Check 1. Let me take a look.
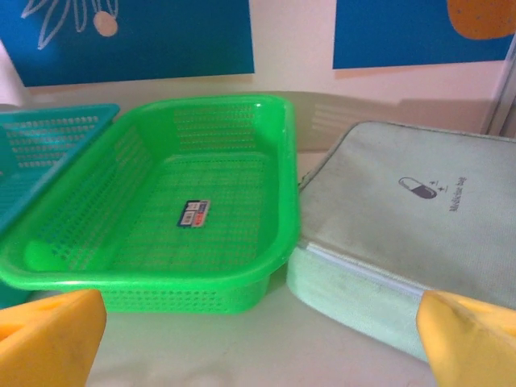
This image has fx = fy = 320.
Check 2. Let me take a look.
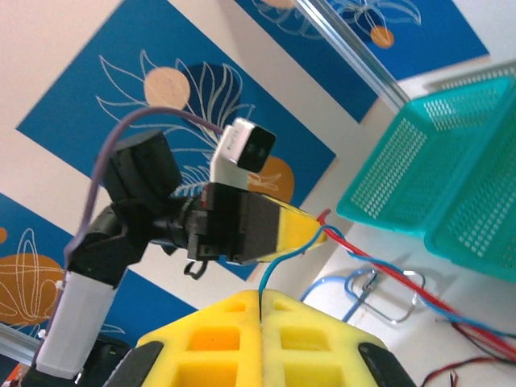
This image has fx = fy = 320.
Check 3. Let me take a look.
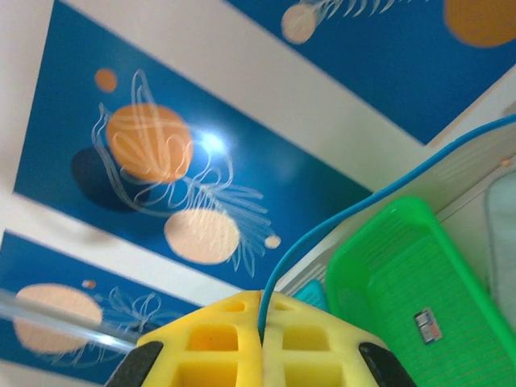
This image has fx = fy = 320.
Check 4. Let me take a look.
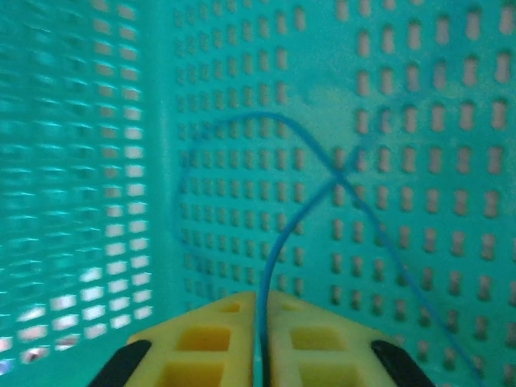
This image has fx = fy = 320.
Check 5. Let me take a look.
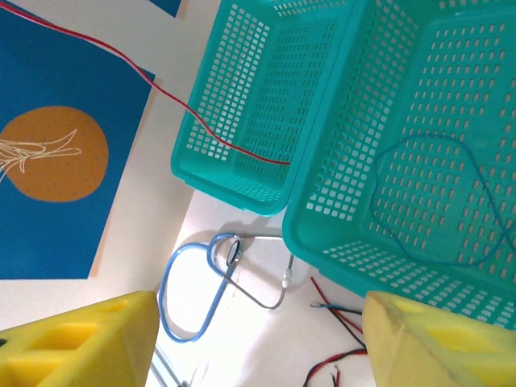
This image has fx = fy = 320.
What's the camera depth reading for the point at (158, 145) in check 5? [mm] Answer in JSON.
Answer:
{"answer_mm": 624}
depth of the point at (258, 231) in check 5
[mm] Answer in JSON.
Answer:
{"answer_mm": 510}
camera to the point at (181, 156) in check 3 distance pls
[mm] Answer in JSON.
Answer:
{"answer_mm": 590}
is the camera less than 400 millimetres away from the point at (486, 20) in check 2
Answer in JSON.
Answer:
{"answer": false}
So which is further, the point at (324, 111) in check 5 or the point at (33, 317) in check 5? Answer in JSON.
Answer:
{"answer": "point at (33, 317) in check 5"}
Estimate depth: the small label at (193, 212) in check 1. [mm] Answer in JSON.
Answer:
{"answer_mm": 427}
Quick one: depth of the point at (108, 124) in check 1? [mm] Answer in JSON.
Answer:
{"answer_mm": 455}
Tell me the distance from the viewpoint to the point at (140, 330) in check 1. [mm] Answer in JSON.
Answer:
{"answer_mm": 300}
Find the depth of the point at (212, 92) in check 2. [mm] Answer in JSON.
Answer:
{"answer_mm": 742}
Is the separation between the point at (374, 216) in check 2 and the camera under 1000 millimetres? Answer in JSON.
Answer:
{"answer": true}
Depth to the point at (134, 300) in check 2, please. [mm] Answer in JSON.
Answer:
{"answer_mm": 746}
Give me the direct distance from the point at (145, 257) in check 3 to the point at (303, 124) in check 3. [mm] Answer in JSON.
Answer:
{"answer_mm": 487}
